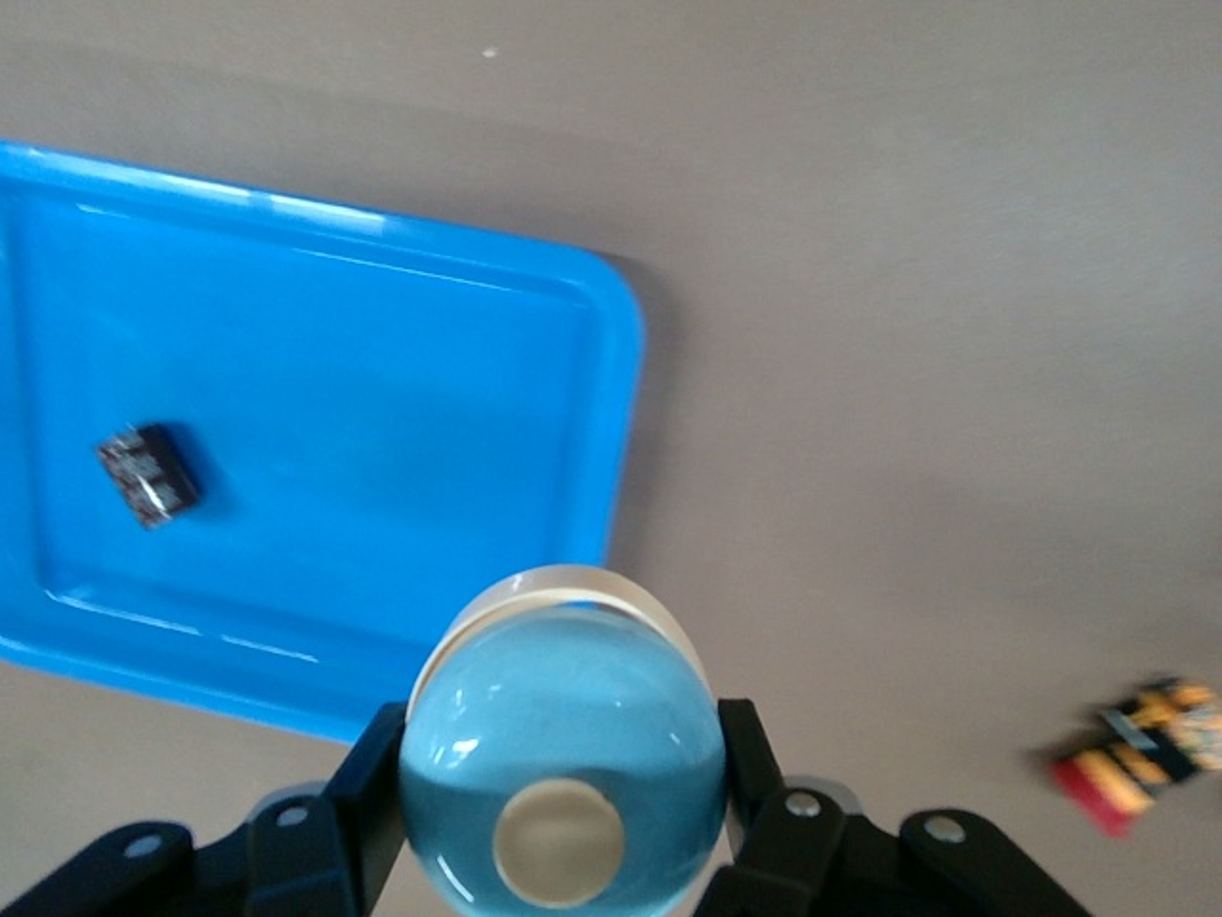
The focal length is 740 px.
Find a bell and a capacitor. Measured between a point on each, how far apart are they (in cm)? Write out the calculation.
Bell: pixel (560, 736), depth: about 11.6 cm
Capacitor: pixel (147, 472), depth: about 34.7 cm
Gap in the image plane: about 21.6 cm
Depth gap = 34.7 - 11.6 = 23.1 cm
Straight-line distance = sqrt(gap in the image plane^2 + depth gap^2) = sqrt(21.6^2 + 23.1^2) = 31.6 cm
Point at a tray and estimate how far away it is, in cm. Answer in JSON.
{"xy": [382, 383], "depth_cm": 34.7}
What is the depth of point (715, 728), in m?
0.130
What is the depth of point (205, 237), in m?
0.335
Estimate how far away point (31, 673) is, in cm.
43.3
